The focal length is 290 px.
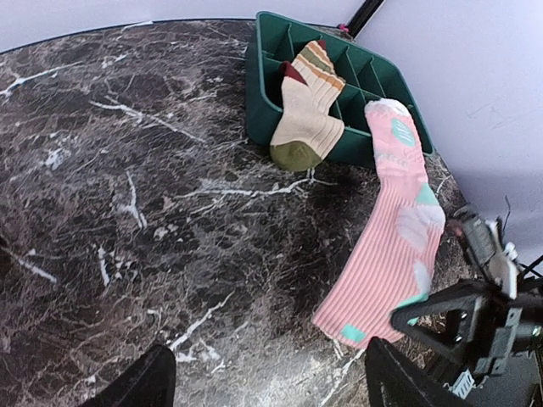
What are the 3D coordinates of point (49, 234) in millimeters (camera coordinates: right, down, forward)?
(-223, 31, 245)

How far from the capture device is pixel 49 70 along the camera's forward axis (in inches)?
12.34

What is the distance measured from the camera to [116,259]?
26.5 centimetres

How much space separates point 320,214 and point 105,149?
28.3 cm

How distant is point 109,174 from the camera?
0.297m

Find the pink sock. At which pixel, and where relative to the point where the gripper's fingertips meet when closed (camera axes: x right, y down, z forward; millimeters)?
(387, 269), offset (107, 6, 150)

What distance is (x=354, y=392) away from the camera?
293 millimetres

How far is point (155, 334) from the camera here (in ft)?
0.821

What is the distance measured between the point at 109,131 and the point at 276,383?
1.144 feet

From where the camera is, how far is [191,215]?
315 millimetres

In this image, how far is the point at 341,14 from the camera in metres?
0.663

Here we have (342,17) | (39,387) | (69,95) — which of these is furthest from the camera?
(342,17)

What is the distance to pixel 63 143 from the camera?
28.6cm

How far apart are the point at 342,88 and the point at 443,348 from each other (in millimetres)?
353

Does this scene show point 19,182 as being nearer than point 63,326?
No

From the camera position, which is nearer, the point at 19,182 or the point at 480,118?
the point at 19,182

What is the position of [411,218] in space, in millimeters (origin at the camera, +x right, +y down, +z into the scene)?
(147, 14, 266)

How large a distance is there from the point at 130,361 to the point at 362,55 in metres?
0.594
